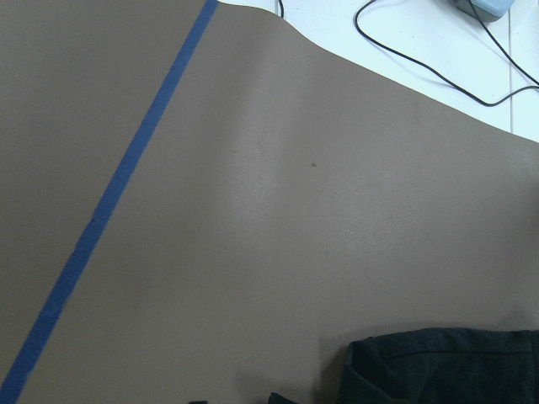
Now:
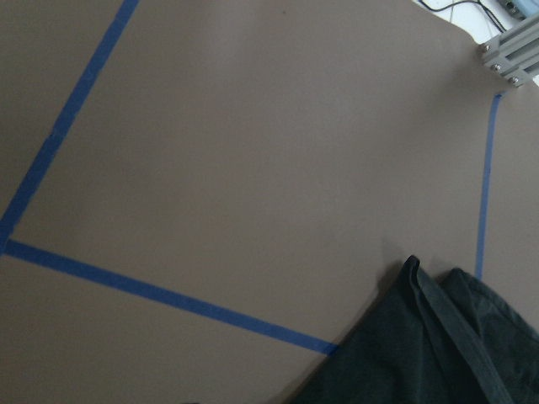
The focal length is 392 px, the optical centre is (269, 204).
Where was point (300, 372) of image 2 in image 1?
out of view
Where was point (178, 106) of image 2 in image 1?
[175, 331]
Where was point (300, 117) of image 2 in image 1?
[344, 313]
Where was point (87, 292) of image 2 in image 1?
out of view
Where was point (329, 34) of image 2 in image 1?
[373, 185]
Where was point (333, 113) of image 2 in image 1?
[388, 297]
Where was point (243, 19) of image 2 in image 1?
[261, 188]
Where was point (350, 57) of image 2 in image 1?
[403, 212]
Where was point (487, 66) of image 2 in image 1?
out of view
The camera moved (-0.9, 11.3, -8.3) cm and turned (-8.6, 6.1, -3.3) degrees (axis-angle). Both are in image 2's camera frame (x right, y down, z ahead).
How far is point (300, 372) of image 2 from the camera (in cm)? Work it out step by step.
Match in image 1: out of view, so can't triangulate
Depth by eye ≈ 29.9 cm
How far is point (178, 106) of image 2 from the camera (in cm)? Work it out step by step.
Match in image 1: (175, 331)
Lens distortion: small
Without the rotation = (175, 331) rotated by (8.6, -6.1, 3.3) degrees = (128, 265)
Shift in y = 265 - 106 = 159 px
Pixels from centre = 265 - 204 = 61 px
Depth = (focal length × move down - pixels from centre × move ahead) / shift = (392 × 11.3 - 61 × (-8.3)) / 159 = (4429.6 - (-506.3)) / 159 = 4935.9 / 159 = 31.0 cm
